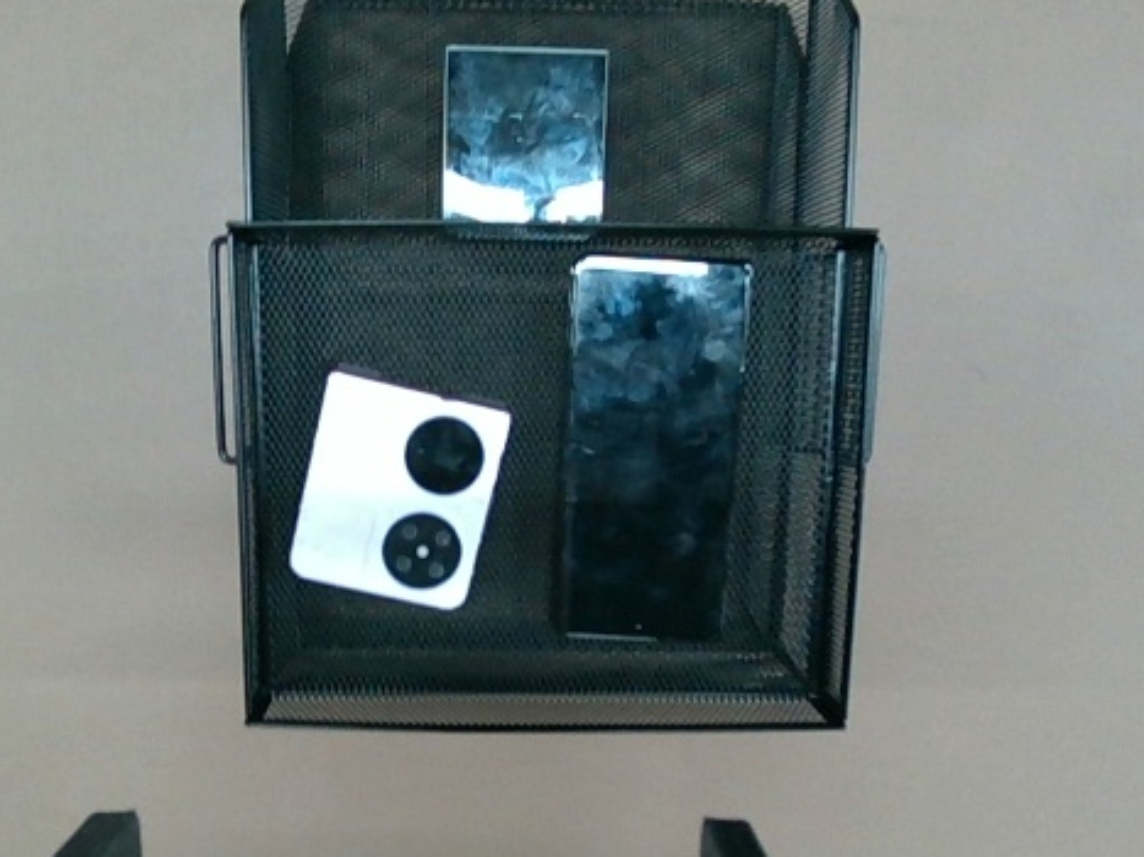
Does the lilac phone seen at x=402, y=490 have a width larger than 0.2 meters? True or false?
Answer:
False.
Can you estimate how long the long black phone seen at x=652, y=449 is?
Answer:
Approx. 0.157 meters.
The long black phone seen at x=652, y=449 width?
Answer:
Approx. 0.070 meters.
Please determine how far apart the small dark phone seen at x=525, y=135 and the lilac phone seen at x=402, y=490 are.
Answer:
Approx. 0.176 meters.
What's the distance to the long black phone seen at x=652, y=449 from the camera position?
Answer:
Approx. 0.384 meters.
